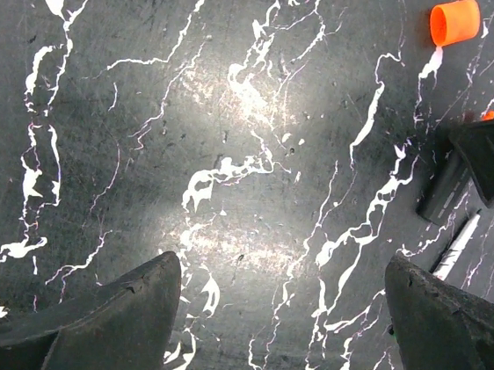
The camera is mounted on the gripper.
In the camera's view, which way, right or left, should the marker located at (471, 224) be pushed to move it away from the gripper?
Right.

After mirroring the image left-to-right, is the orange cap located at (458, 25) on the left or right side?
Left.

